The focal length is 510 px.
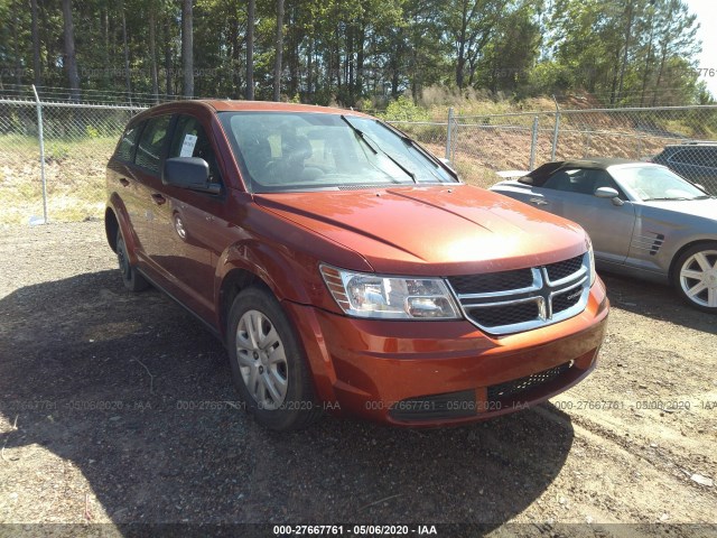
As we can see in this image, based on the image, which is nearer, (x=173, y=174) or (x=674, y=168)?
(x=173, y=174)

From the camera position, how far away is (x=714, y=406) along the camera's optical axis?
10.5 ft

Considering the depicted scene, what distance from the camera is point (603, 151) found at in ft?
79.2

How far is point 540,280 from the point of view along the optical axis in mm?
2383

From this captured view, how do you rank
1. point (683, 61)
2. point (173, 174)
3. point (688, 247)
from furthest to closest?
1. point (683, 61)
2. point (688, 247)
3. point (173, 174)

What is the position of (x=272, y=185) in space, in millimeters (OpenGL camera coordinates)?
(-510, 497, -3014)

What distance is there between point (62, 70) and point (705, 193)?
39270 millimetres

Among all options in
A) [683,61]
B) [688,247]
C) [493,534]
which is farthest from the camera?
[683,61]

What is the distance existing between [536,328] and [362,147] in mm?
1917

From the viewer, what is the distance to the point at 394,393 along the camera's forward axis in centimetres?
215

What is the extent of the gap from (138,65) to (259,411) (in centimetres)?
4628

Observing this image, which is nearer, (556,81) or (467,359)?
(467,359)

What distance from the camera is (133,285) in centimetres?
505

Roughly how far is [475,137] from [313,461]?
2296cm

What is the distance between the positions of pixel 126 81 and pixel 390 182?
1444 inches

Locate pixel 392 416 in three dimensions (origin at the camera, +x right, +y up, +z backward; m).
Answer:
(0.15, -0.64, -2.21)

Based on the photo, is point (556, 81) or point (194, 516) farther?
point (556, 81)

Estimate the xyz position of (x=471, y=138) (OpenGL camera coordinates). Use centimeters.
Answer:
(521, 604, -2342)

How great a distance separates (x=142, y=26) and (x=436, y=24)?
2753cm

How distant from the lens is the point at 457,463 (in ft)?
8.40

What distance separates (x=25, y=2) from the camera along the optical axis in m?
32.3

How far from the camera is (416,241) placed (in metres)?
2.34

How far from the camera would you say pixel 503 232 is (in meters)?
2.54
